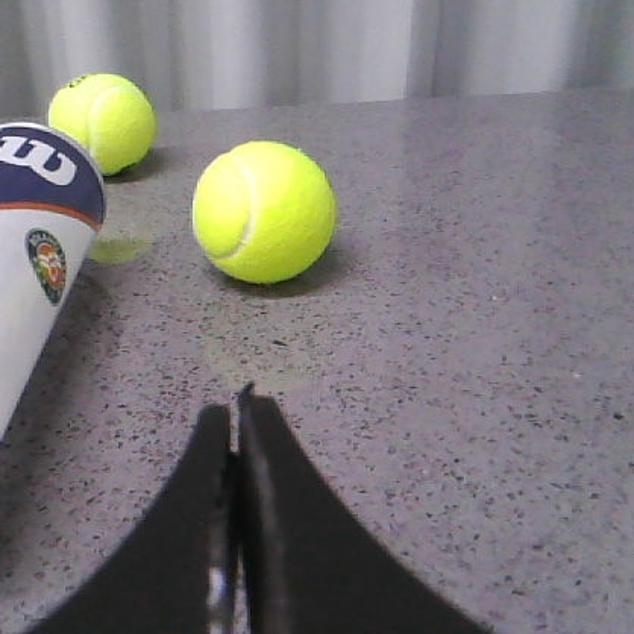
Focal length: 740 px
Question: Am I right that the tennis ball at pixel (x=263, y=194) is wider than 0.028 m? Yes or no?
Answer: Yes.

Question: Estimate how far from the lens the tennis ball at pixel (x=263, y=194) is. Roughly is fine.
Answer: Approx. 0.31 m.

